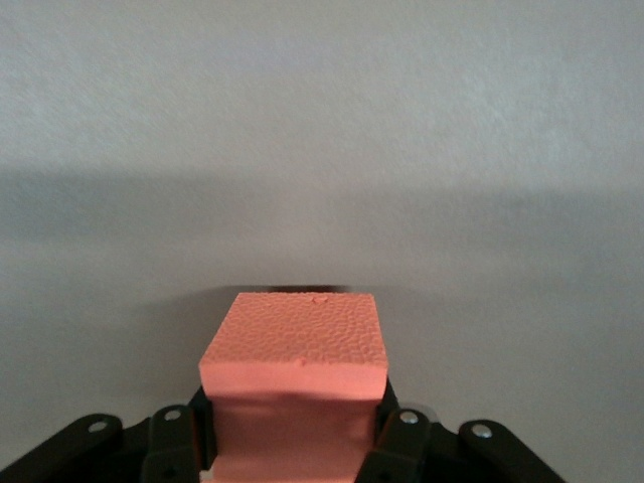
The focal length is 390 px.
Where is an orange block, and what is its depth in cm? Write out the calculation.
Location: (294, 362)
Edge pixels: (204, 387), (384, 387)
Size in pixels = 384 - 204 = 180 px
Real size ≈ 5.6 cm
Depth = focal length * real size / size in pixels = 390 * 5.6 / 180 = 12.1 cm
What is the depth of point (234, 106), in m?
0.173
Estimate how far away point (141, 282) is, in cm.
18.8
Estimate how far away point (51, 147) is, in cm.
17.1
